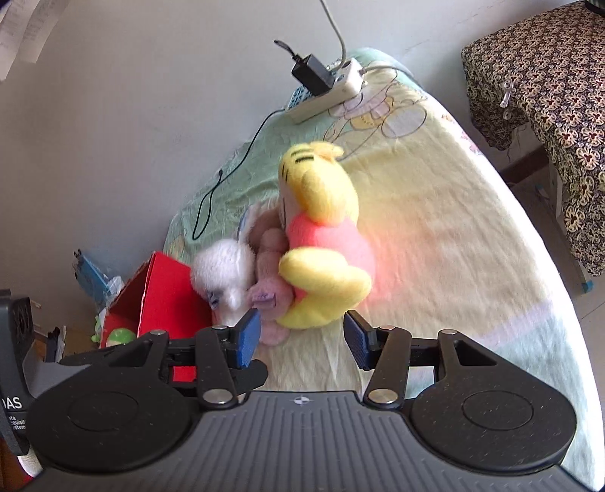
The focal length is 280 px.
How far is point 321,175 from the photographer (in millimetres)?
224

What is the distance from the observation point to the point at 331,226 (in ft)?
0.749

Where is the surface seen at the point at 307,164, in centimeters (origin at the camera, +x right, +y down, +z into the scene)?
(0.4, -6.9, 23.1)

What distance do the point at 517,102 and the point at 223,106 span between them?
0.629 metres

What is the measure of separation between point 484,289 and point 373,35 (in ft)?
1.941

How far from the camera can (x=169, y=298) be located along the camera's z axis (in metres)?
0.351

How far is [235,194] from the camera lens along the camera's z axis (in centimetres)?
57.7

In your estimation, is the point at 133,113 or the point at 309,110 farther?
the point at 133,113

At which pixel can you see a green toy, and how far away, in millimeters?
(121,335), 440 millimeters

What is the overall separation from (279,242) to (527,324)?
230 mm

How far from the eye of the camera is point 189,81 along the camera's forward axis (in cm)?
53.9

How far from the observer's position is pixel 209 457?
1.47 inches

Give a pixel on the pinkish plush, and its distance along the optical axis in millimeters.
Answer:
(269, 250), 275 millimeters

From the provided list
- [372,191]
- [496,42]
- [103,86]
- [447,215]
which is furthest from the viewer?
[103,86]

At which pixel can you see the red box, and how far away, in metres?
(163,303), 0.340 metres

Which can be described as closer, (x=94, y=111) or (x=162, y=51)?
(x=162, y=51)

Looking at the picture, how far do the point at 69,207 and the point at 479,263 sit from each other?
3.711 feet

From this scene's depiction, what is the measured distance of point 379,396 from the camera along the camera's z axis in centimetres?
5.7

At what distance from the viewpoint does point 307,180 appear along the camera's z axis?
22.1 centimetres

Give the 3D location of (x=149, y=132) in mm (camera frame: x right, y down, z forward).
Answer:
(-401, -298, 622)

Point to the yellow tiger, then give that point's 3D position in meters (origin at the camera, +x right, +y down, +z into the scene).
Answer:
(321, 235), at (0.015, -0.009, 0.224)

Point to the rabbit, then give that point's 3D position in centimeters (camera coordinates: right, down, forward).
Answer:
(227,265), at (-7.6, 1.9, 27.8)
